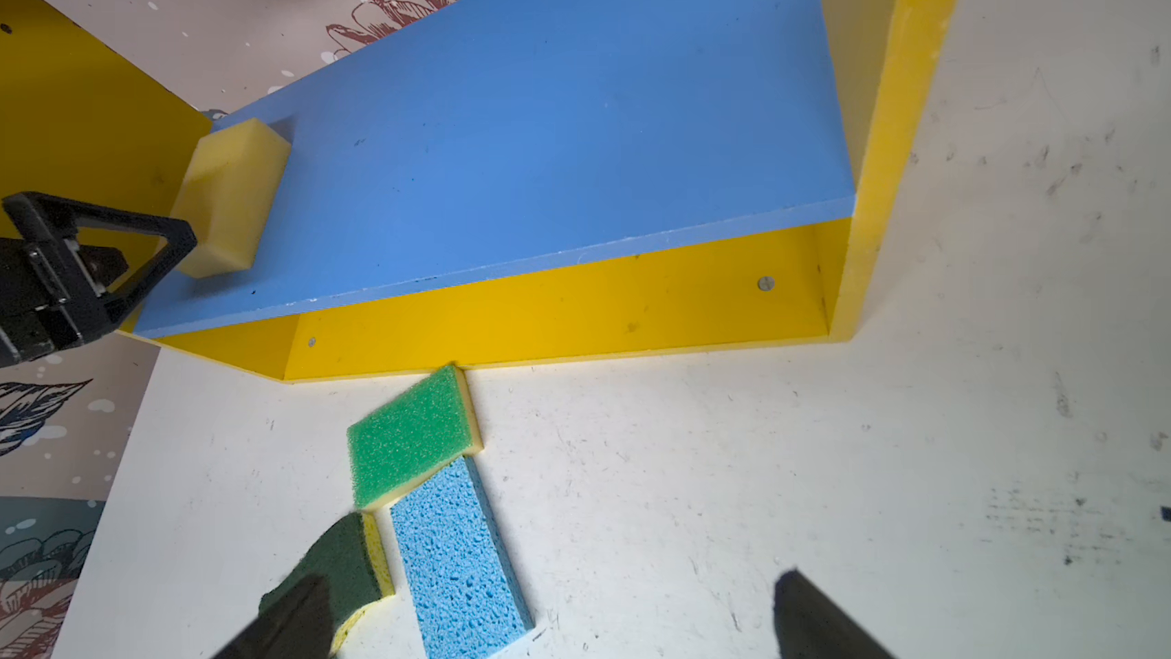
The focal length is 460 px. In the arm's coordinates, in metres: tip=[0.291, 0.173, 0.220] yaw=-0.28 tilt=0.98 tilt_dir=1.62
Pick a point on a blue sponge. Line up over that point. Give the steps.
Blue sponge: pixel (474, 619)
Going straight down, the gripper lands at: (706, 571)
Error right in the image ≈ -0.149 m
Error up in the image ≈ -0.027 m
Image right, in the arm's axes = (cos(yaw), sin(yaw)) = (cos(-0.28), sin(-0.28)) = (0.961, -0.276)
Image up, in the arm's axes = (-sin(yaw), cos(yaw)) = (0.276, 0.961)
Move = error right × image right + error up × image up = -0.149 × (0.961, -0.276) + (-0.027) × (0.276, 0.961) = (-0.151, 0.015) m
New position = tip + move = (0.291, 0.173) + (-0.151, 0.015) = (0.140, 0.188) m
Length of the move = √((-0.151)² + 0.015²) = 0.152 m
Lined up already (within 0.02 m)? 0.152 ≥ 0.02, so no
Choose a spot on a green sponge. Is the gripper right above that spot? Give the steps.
Green sponge: pixel (406, 441)
Going straight down, the gripper lands at: (706, 571)
Error right in the image ≈ -0.217 m
Error up in the image ≈ 0.086 m
Image right, in the arm's axes = (cos(yaw), sin(yaw)) = (cos(-0.28), sin(-0.28)) = (0.961, -0.276)
Image up, in the arm's axes = (-sin(yaw), cos(yaw)) = (0.276, 0.961)
Move = error right × image right + error up × image up = -0.217 × (0.961, -0.276) + 0.086 × (0.276, 0.961) = (-0.185, 0.143) m
New position = tip + move = (0.291, 0.173) + (-0.185, 0.143) = (0.106, 0.316) m
Length of the move = √((-0.185)² + 0.143²) = 0.234 m
Lined up (within 0.02 m)? 0.234 ≥ 0.02, so no
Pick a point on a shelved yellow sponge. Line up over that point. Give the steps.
Shelved yellow sponge: pixel (236, 169)
Going straight down, the gripper lands at: (706, 571)
Error right in the image ≈ -0.253 m
Error up in the image ≈ 0.232 m
Image right, in the arm's axes = (cos(yaw), sin(yaw)) = (cos(-0.28), sin(-0.28)) = (0.961, -0.276)
Image up, in the arm's axes = (-sin(yaw), cos(yaw)) = (0.276, 0.961)
Move = error right × image right + error up × image up = -0.253 × (0.961, -0.276) + 0.232 × (0.276, 0.961) = (-0.179, 0.293) m
New position = tip + move = (0.291, 0.173) + (-0.179, 0.293) = (0.112, 0.466) m
Length of the move = √((-0.179)² + 0.293²) = 0.343 m
Lined up already (within 0.02 m)? 0.343 ≥ 0.02, so no
